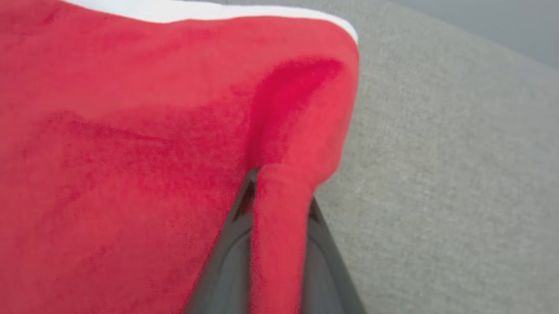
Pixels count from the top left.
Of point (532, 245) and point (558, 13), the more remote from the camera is point (558, 13).
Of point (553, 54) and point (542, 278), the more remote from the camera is point (553, 54).
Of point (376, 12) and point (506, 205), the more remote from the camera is point (376, 12).
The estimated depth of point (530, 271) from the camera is 0.145 m.
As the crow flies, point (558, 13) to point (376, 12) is 0.380 m.
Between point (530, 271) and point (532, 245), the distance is 0.014 m.
